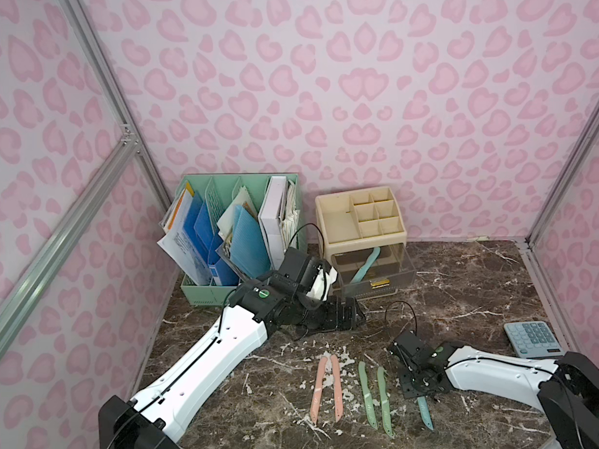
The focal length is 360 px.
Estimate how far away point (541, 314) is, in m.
1.051
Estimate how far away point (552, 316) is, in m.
1.070
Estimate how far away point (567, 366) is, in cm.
48.9
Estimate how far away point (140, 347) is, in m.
1.010
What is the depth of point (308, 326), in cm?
65.8
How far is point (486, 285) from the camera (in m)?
1.118
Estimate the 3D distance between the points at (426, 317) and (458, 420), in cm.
28.9
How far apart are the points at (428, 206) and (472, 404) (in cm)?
60.8
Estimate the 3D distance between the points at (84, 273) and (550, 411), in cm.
92.6
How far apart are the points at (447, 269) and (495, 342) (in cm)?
27.6
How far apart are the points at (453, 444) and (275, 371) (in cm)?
45.8
